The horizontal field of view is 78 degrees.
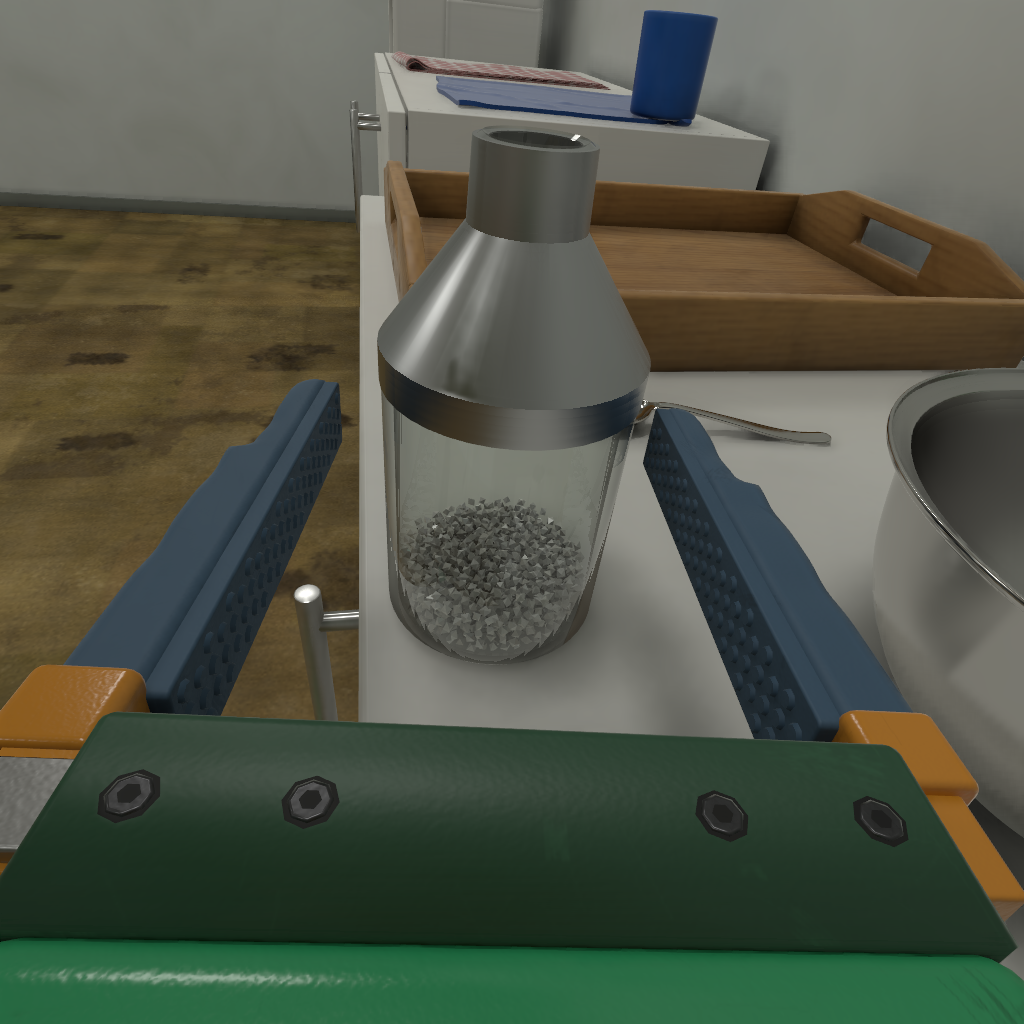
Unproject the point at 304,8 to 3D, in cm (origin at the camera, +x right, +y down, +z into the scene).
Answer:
(-84.9, -206.0, 258.0)

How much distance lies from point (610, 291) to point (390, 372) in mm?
54

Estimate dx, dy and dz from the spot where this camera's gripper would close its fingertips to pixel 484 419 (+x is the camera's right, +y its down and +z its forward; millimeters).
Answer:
(-2, 3, -31)

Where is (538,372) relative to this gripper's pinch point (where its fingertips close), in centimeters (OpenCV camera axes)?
(0.9, -0.6, -3.3)

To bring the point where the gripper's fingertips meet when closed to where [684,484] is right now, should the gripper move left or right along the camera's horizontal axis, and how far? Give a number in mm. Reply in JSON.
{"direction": "right", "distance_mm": 41}

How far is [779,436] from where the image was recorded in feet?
1.031

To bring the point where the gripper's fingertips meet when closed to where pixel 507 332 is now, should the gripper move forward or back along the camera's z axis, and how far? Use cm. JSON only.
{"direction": "back", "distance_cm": 3.4}

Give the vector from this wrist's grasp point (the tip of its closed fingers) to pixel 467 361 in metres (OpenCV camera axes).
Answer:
(-0.006, -0.009, -0.032)

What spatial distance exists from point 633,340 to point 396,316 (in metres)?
0.057

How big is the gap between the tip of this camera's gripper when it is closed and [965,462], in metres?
0.151

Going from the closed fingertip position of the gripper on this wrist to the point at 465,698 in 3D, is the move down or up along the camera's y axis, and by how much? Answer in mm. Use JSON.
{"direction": "down", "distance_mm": 77}

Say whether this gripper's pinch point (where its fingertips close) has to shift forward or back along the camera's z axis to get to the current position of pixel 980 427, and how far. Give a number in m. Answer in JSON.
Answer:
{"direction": "forward", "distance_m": 0.028}

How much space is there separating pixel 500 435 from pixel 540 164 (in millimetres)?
54

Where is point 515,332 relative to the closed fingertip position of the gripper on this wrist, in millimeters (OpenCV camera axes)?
(5, -15, -34)

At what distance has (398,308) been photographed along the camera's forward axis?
152 millimetres

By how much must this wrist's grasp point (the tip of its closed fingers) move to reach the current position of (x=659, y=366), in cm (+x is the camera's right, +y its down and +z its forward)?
(8.9, -6.1, 19.7)

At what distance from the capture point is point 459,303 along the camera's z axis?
5.33 inches

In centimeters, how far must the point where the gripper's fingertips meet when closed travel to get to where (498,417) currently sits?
3.2

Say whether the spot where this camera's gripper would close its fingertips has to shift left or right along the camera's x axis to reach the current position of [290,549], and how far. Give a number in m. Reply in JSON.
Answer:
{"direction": "left", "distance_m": 0.040}

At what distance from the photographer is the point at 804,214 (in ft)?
1.956
